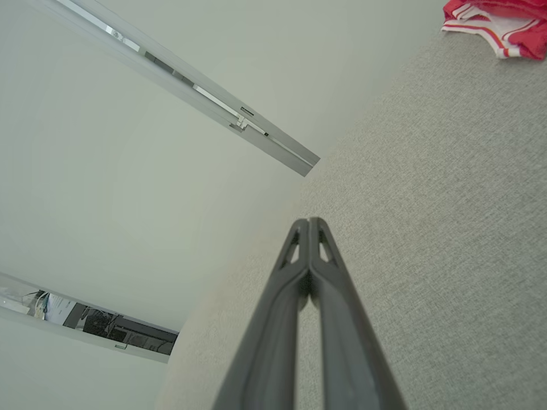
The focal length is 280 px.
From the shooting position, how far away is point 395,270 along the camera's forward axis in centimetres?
21.2

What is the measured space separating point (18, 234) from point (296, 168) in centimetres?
95.6

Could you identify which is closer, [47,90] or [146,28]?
[146,28]

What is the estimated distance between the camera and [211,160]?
2.654 feet

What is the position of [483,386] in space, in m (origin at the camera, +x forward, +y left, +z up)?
(0.135, -0.110, -0.096)

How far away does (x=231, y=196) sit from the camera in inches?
34.50

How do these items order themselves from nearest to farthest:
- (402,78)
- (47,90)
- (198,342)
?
(402,78) < (198,342) < (47,90)

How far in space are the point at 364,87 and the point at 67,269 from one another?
3.864ft

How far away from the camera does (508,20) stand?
21.8cm

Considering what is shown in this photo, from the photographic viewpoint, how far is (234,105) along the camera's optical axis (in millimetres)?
719

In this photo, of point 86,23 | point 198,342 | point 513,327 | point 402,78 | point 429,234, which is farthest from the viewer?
point 86,23

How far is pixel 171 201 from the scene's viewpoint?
0.89m

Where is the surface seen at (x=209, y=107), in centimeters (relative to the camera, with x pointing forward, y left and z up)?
(72.6, 15.9, 24.7)

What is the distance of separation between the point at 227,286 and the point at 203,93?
470mm

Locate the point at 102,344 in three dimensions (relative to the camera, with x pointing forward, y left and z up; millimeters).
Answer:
(984, 573, -472)

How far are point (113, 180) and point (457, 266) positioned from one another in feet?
2.98

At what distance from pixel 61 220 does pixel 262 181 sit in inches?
26.10

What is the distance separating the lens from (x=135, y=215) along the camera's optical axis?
0.93 metres

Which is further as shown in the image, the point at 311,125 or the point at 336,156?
the point at 311,125

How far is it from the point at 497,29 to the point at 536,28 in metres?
0.05

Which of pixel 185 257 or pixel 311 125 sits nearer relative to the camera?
pixel 311 125

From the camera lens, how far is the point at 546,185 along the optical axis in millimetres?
146

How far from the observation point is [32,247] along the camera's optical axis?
1019 mm
